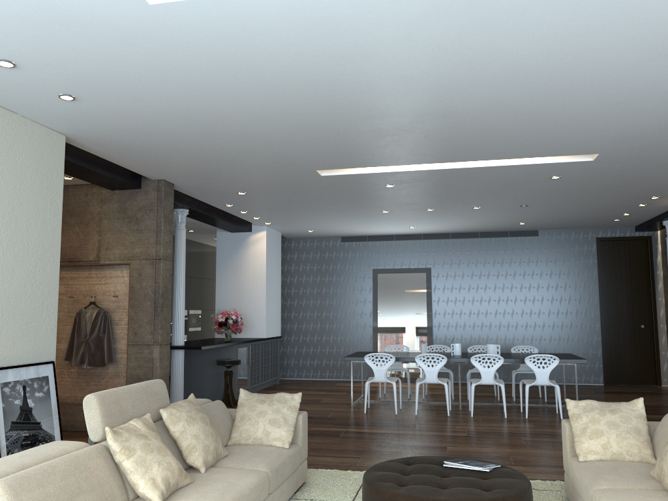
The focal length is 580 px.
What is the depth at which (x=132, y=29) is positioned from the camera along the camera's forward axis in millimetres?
3292

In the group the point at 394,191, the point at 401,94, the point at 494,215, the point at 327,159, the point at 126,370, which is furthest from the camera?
the point at 494,215

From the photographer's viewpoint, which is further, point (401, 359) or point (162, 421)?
point (401, 359)

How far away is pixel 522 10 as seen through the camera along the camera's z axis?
312 cm

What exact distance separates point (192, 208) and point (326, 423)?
3.57m

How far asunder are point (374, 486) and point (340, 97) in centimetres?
272

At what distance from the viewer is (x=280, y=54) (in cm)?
363

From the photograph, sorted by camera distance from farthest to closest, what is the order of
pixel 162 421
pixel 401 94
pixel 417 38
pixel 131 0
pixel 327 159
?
pixel 327 159 → pixel 401 94 → pixel 162 421 → pixel 417 38 → pixel 131 0

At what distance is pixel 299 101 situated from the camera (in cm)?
443

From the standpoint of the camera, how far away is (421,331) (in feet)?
38.1

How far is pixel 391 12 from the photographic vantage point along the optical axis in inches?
123

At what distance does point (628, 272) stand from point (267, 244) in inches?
273

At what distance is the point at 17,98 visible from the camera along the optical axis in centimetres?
433

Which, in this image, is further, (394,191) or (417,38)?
(394,191)

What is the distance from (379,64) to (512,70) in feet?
2.99

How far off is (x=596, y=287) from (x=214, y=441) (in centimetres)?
935

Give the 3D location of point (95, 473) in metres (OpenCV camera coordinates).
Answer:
(-1.20, 1.12, 2.92)

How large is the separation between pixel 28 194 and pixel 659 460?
4914 millimetres

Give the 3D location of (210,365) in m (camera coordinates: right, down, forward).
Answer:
(-1.98, 1.84, 9.26)

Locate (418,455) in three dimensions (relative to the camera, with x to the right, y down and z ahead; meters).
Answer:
(0.82, 2.00, 5.65)

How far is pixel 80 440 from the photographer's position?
6.41 meters

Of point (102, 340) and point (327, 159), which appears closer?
point (327, 159)

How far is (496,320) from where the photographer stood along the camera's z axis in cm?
1145
